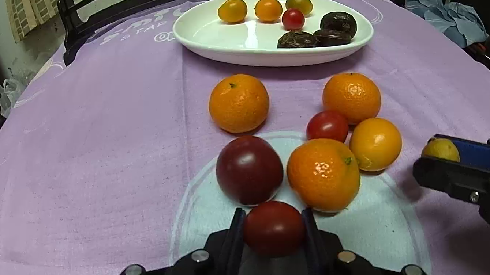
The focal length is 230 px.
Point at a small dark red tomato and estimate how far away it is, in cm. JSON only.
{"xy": [274, 234], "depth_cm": 9.8}
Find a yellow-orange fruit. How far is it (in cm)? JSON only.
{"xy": [376, 143], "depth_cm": 12.5}
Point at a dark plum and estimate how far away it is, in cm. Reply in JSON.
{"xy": [249, 170], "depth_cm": 11.0}
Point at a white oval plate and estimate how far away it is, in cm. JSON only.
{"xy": [214, 35], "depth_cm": 25.7}
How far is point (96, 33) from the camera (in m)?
0.343
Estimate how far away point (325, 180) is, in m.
0.109
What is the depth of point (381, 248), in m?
0.115
